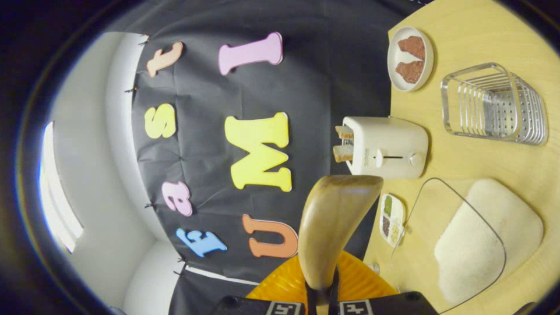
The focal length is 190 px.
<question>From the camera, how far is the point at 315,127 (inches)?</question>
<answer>27.3 in</answer>
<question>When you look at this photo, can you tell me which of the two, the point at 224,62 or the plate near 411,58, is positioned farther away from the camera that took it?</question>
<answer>The point at 224,62</answer>
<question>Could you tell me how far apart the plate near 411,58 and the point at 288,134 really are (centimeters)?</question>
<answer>53.1 cm</answer>
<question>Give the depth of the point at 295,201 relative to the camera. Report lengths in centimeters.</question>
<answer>81.3 cm</answer>
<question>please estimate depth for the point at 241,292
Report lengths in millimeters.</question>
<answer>930 mm</answer>
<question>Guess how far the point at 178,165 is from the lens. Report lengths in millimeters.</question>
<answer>950 mm</answer>
